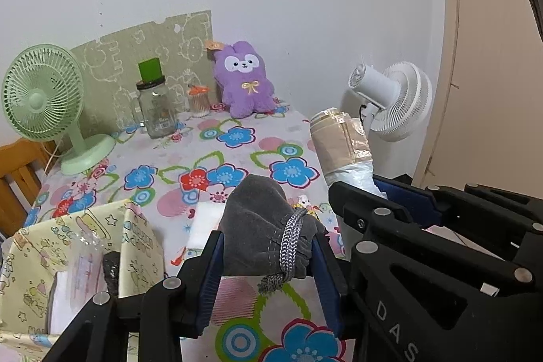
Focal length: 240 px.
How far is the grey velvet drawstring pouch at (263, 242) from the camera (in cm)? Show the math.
Physical size ≈ 4.4 cm
Edge pixels: (248, 275), (285, 196)
Size in pixels = √((285 − 248)² + (275 − 196)²) = 87 px
Depth = focal length × physical size ÷ size in pixels = 240 × 4.4 ÷ 87 = 12.1 cm
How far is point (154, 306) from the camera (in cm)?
6.3
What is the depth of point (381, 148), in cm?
111.2
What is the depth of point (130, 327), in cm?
6.3
